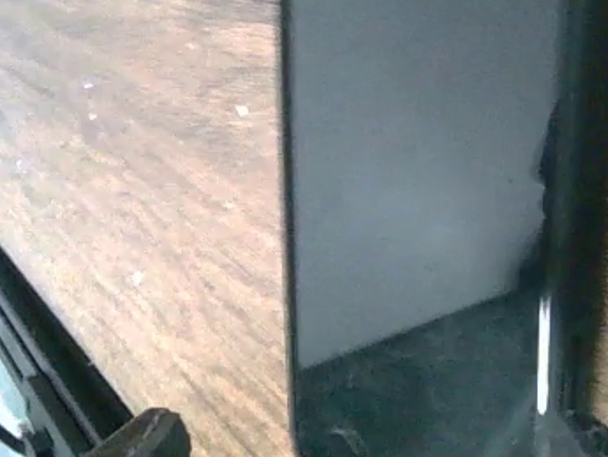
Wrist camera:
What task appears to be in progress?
No particular task can be determined with certainty, although the camera appears to be close to a dark, glossy, flat object.
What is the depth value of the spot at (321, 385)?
16.2 cm
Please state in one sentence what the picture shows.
The picture shows a dark, glossy, flat object with a black rim on a wood-grain surface, with part of a black item visible at the lower left.
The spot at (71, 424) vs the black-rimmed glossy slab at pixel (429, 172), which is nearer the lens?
the black-rimmed glossy slab at pixel (429, 172)
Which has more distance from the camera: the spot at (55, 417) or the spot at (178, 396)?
the spot at (55, 417)
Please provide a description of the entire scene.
A dark, glossy panel with a black rim occupies much of the right side of the view, and its surface shows a grey reflection above a darker area. Beneath it is a brown wood-grain surface marked with small pale specks. Part of a black, angular item is visible in the lower left corner.
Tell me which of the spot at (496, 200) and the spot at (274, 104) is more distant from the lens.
the spot at (274, 104)
